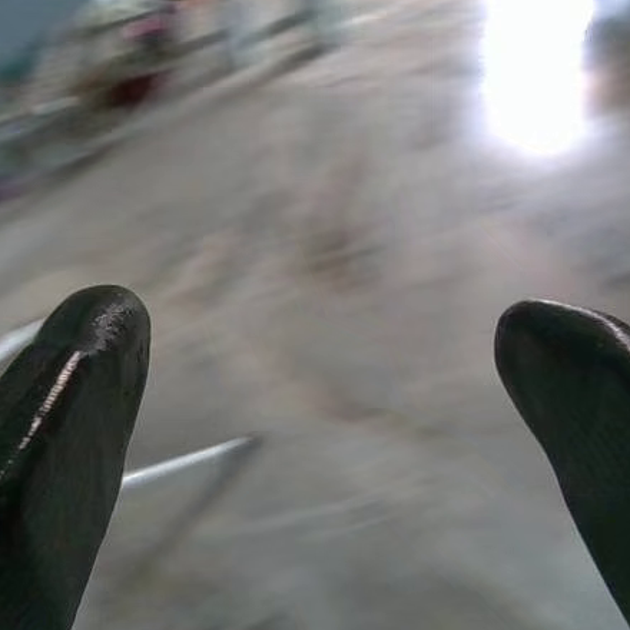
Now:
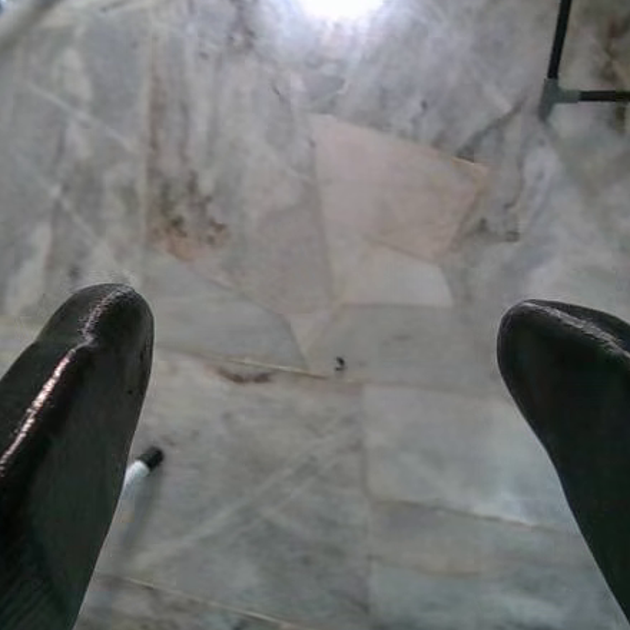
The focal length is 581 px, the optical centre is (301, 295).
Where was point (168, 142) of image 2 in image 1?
[342, 199]
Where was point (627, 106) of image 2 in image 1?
out of view
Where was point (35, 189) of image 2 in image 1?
[221, 204]
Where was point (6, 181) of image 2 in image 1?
[201, 191]
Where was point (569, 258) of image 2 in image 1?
out of view
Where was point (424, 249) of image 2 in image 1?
hidden
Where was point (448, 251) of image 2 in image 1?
hidden
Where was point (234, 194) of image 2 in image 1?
[384, 257]
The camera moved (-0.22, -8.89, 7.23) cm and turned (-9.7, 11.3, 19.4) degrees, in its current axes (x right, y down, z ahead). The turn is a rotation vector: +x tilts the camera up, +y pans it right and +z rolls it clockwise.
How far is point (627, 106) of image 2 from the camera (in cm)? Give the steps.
In image 1: out of view, so can't triangulate
Estimated depth ≈ 94.1 cm
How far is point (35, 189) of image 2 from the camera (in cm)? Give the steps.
In image 1: (221, 204)
Lens distortion: small
With the camera's turn undone = (221, 204) rotated by (9.7, -11.3, -19.4) degrees = (49, 149)
Shift in y = 149 - 189 = -40 px
Pixels from centre = 149 - 295 = -146 px
Depth = (focal length * move down - pixels from centre * move ahead) / shift = (581 * (-8.89) - (-146) * 7.23) / (-40) = (-5165.09 - (-1055.58)) / (-40) = -4109.51 / (-40) = 102.7 cm
